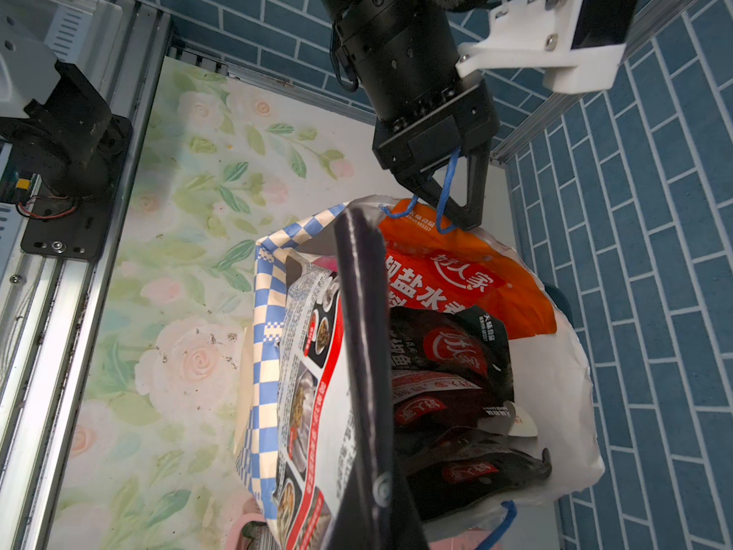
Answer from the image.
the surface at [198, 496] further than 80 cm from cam No
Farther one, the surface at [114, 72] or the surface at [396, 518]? surface at [114, 72]
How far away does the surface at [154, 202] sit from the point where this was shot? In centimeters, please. 43.2
